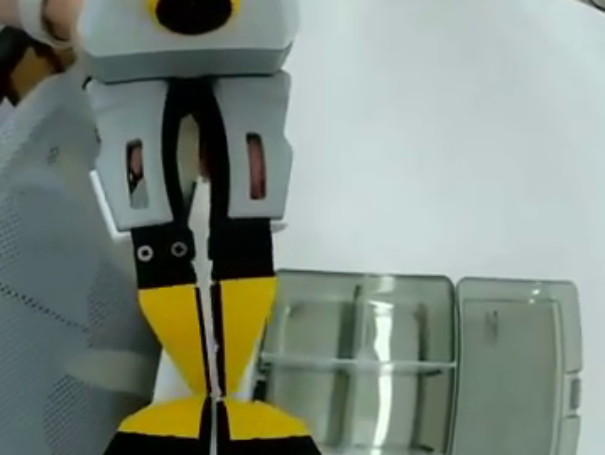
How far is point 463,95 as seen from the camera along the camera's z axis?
342mm

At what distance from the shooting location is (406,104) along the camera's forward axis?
0.337 meters

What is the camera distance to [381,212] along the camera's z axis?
0.927ft

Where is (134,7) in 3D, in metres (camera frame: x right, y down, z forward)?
(-0.044, -0.065, 0.081)

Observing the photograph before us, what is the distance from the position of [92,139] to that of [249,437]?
0.774 ft

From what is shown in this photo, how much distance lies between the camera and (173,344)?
11.5 cm

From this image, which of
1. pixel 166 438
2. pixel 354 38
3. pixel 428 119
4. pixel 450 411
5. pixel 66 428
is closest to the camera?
pixel 166 438

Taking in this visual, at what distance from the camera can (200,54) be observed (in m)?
0.111

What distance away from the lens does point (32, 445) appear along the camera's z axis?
0.561 feet

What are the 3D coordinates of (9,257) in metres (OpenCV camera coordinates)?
(-0.190, 0.020, 0.177)

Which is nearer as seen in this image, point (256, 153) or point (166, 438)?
point (166, 438)

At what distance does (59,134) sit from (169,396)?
203 millimetres

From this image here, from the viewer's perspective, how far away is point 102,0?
0.246 ft

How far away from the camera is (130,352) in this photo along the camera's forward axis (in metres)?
0.268

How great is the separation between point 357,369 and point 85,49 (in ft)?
0.764

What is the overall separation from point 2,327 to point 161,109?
19.1 cm

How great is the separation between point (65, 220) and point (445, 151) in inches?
12.77

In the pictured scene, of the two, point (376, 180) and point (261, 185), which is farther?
point (376, 180)

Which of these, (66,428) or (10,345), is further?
(66,428)

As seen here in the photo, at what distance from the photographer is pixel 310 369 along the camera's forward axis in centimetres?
22.9

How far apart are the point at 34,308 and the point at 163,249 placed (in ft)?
0.551

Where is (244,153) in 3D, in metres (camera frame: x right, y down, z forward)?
(-0.021, -0.028, 0.132)

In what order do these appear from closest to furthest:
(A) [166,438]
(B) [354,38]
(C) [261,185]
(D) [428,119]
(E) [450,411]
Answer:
(A) [166,438]
(C) [261,185]
(E) [450,411]
(D) [428,119]
(B) [354,38]
